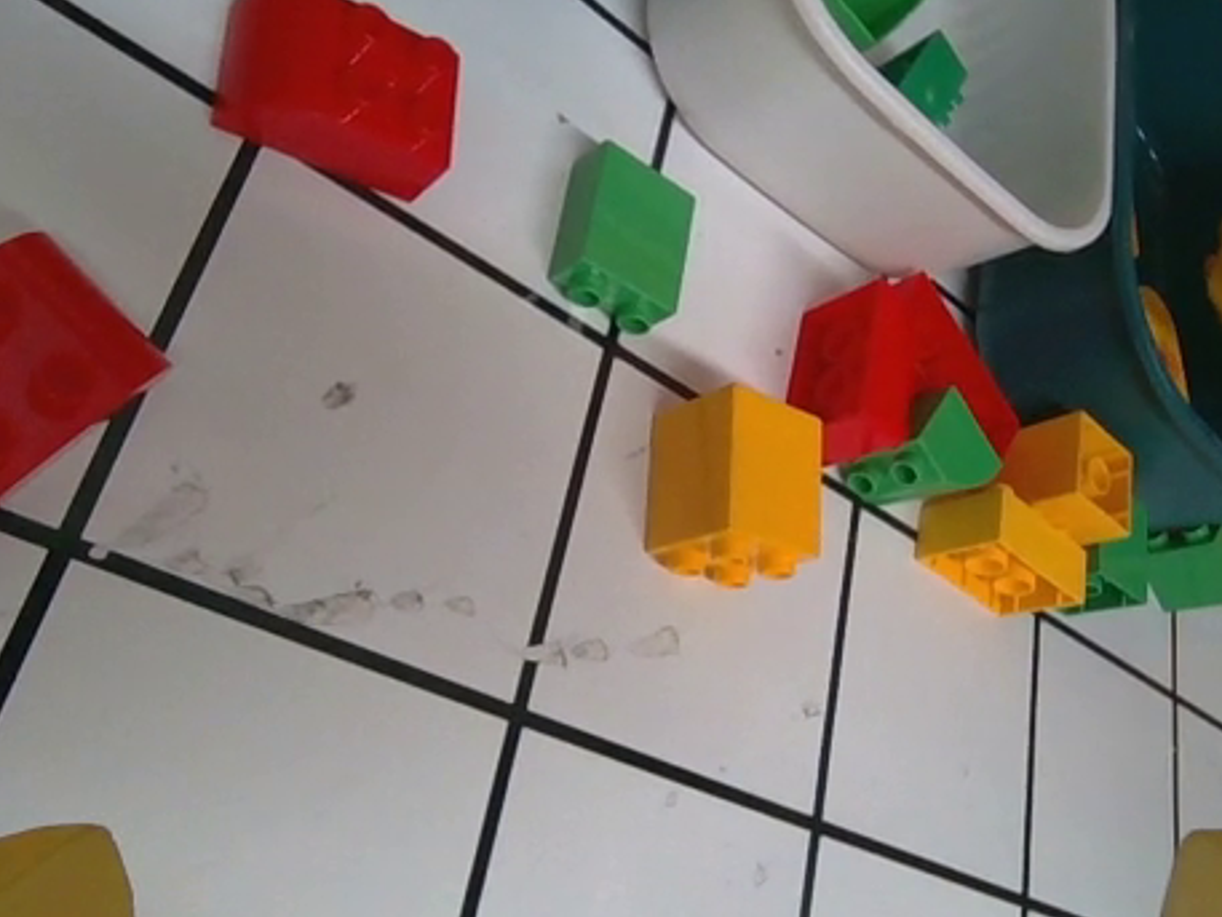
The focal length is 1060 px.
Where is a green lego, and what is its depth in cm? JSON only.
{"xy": [624, 236], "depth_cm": 27.0}
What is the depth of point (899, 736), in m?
0.318
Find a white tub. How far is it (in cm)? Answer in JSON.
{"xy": [768, 62], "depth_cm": 27.9}
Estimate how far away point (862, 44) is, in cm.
34.8
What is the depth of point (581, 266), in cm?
26.3
